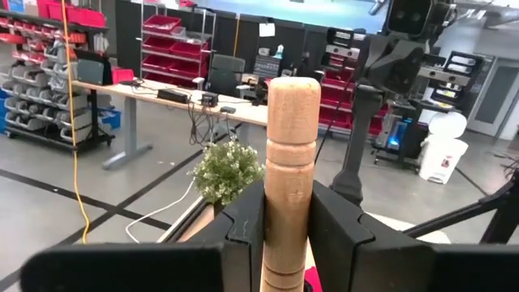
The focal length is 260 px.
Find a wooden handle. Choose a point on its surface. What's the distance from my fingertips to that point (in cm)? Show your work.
Where the fingertips would meet: pixel (286, 194), depth ~ 11.0 cm
Wooden handle: pixel (294, 92), depth ~ 7.7 cm
Ahead = object depth - fingertip depth = 7.7 - 11.0 = -3.3 cm
Right of the fingertips ~ 0.0 cm
Down from the fingertips ~ -3.6 cm
Distance = sqrt(ahead**2 + right**2 + down**2) = sqrt((-3.3)**2 + 0.0**2 + (-3.6)**2) = 4.9 cm
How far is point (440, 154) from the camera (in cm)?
344.8
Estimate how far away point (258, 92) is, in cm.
276.2
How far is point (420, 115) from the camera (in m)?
3.642
